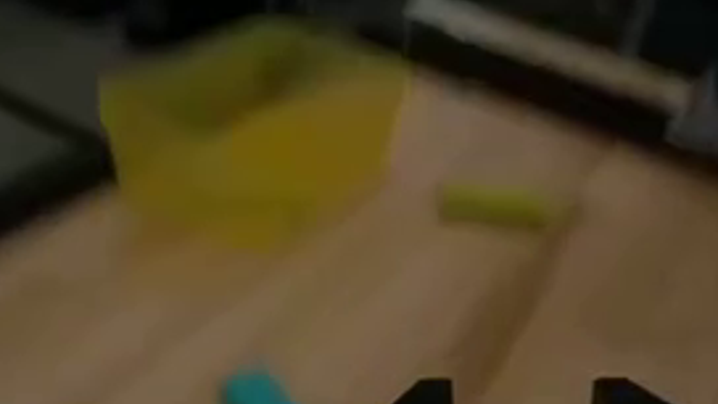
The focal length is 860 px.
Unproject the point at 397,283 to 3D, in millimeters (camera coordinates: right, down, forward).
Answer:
(24, 49, 511)

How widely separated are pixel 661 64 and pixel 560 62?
2.299 meters

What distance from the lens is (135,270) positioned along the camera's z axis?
1.617ft

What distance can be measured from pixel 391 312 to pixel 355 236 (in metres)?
0.077

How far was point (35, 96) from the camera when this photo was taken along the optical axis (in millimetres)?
2414

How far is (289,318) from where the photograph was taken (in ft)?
1.545

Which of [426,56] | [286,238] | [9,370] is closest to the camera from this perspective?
[9,370]

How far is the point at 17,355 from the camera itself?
1.396 feet

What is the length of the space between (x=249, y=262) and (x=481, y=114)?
11.73 inches

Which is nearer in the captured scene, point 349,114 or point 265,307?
point 265,307

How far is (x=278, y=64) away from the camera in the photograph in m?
0.662

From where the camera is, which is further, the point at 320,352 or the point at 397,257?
the point at 397,257

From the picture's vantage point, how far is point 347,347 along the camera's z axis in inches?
17.99

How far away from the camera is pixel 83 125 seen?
7.578 feet

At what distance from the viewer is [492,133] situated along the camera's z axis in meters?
0.696

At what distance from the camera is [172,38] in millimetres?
2677

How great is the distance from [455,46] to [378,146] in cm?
23.4

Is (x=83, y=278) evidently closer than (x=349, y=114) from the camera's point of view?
Yes

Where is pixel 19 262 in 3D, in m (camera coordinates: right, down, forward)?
(-0.184, 0.034, 0.486)

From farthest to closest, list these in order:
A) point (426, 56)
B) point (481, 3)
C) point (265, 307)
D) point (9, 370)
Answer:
point (481, 3) > point (426, 56) > point (265, 307) > point (9, 370)

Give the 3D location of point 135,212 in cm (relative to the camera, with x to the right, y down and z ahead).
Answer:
(-13.5, 0.8, 54.1)

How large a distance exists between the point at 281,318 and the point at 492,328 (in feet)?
0.393

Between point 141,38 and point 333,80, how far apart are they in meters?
2.239
